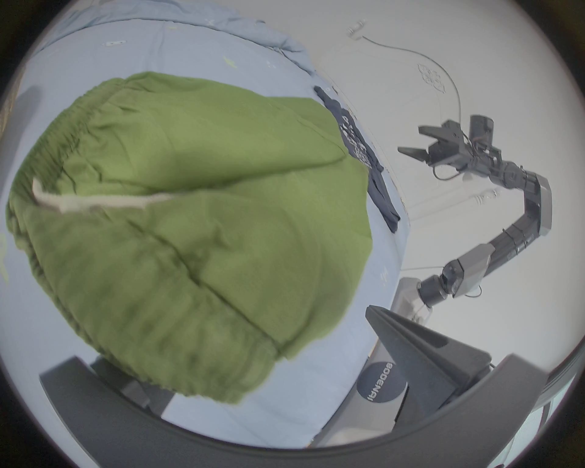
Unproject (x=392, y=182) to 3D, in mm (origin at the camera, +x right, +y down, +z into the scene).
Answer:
(531, -280, 739)

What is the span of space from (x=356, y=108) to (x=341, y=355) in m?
1.173

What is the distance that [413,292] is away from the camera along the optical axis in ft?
1.154

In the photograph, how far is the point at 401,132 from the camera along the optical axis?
2.170ft

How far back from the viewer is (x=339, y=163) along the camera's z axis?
0.296 metres

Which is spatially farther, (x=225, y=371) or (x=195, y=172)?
(x=195, y=172)

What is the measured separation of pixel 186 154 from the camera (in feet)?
0.284

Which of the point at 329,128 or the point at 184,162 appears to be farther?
the point at 329,128

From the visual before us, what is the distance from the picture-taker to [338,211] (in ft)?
0.726

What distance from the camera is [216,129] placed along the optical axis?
0.101 metres

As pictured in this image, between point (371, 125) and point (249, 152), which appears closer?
point (249, 152)

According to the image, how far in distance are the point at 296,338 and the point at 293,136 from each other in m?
0.209

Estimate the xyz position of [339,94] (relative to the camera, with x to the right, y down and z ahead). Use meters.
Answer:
(0.308, -0.934, 0.819)

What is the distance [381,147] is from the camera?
763 mm

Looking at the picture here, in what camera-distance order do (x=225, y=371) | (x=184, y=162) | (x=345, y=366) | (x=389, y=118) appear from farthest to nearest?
(x=389, y=118) → (x=345, y=366) → (x=184, y=162) → (x=225, y=371)

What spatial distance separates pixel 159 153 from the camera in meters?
0.073

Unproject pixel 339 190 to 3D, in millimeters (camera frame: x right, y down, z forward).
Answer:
(75, -71, 249)

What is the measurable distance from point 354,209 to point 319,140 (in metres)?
0.128

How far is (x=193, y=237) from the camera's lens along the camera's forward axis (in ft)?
0.287

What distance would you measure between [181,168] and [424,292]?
53.9 cm

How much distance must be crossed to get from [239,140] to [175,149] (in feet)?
0.169

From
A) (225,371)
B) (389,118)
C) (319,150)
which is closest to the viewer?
(225,371)

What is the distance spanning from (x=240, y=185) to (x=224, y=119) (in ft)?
0.197
